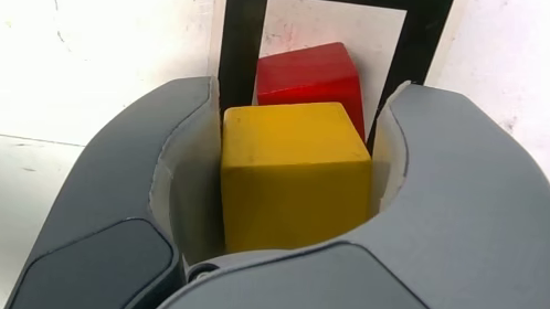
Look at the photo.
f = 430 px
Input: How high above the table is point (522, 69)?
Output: 0.0 cm
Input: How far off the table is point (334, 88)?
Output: 4.8 cm
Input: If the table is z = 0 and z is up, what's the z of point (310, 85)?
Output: 4.7 cm
